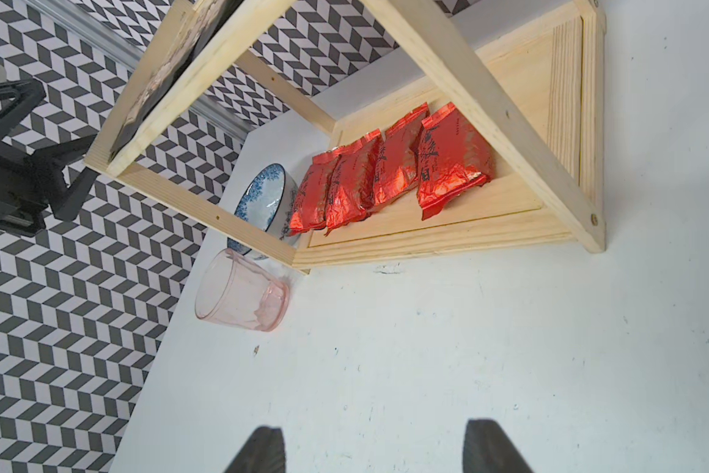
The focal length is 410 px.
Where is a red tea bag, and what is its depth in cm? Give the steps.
Position in the image: (307, 219)
Endpoints: (305, 231), (324, 152)
Size in the image = √((324 - 305)² + (231 - 152)²) = 81 px
True size ≈ 8.6 cm
Depth = focal length × true size / size in the image = 410 × 8.6 / 81 = 43.5 cm
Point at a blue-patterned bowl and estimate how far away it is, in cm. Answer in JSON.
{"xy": [266, 204], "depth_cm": 50.5}
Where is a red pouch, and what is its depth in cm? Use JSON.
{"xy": [458, 166], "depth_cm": 28.4}
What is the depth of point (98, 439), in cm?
68.5
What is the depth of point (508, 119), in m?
0.18
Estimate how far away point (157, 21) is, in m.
0.68
